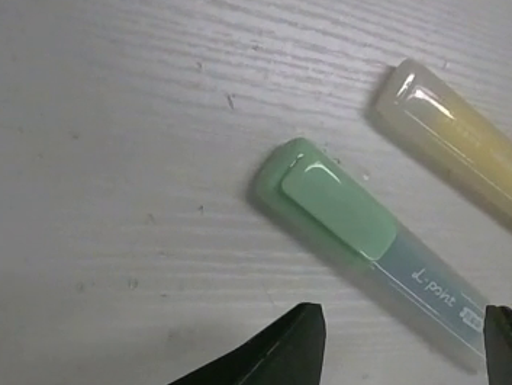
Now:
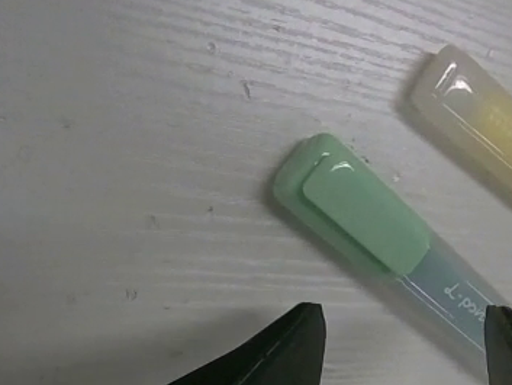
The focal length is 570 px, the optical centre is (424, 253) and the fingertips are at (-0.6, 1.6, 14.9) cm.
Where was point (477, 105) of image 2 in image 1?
[436, 111]
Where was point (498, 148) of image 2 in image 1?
[457, 149]
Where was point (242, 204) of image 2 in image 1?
[230, 202]
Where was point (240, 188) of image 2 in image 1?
[226, 187]
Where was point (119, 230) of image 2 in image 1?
[121, 226]
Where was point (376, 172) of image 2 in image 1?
[347, 172]
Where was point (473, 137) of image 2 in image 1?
[433, 139]
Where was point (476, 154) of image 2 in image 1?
[437, 155]
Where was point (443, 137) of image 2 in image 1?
[406, 140]
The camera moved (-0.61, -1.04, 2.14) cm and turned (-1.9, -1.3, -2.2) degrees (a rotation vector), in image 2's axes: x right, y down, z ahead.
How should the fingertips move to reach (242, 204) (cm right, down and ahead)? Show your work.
Match in image 1: (230, 202)
Lens distortion: small
With the camera's turn undone = (230, 202) rotated by (1.9, 1.3, 2.2) degrees = (246, 176)
Parallax in y = 176 - 204 = -28 px
Pixels from centre = 176 - 253 = -77 px
Depth = (focal length * move down - pixels from centre * move ahead) / parallax = (570 * (-1.04) - (-77) * 2.14) / (-28) = (-592.8 - (-164.78)) / (-28) = -428.02 / (-28) = 15.3 cm
Right of the camera = (x - centre x) * depth / focal length = (242 - 424) * 15.3 / 570 = -4.9 cm
Down from the camera = (y - centre y) * depth / focal length = (204 - 253) * 15.3 / 570 = -1.3 cm
From the fingertips = (right, down, depth) - fingertips = (-4.9, -1.3, 15.3) - (-0.6, 1.6, 14.9) = (-4.3, -2.9, 0.4) cm
Between the fingers? no
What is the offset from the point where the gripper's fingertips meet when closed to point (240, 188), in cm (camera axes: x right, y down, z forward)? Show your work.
Match in image 1: (226, 187)
Lens distortion: small
With the camera's turn undone = (226, 187) rotated by (1.9, 1.3, 2.2) degrees = (243, 161)
Parallax in y = 161 - 188 = -27 px
Pixels from centre = 161 - 253 = -92 px
Depth = (focal length * move down - pixels from centre * move ahead) / parallax = (570 * (-1.04) - (-92) * 2.14) / (-27) = (-592.8 - (-196.88)) / (-27) = -395.92 / (-27) = 14.7 cm
Right of the camera = (x - centre x) * depth / focal length = (240 - 424) * 14.7 / 570 = -4.7 cm
Down from the camera = (y - centre y) * depth / focal length = (188 - 253) * 14.7 / 570 = -1.7 cm
From the fingertips = (right, down, depth) - fingertips = (-4.7, -1.7, 14.7) - (-0.6, 1.6, 14.9) = (-4.1, -3.3, -0.2) cm
Between the fingers? no
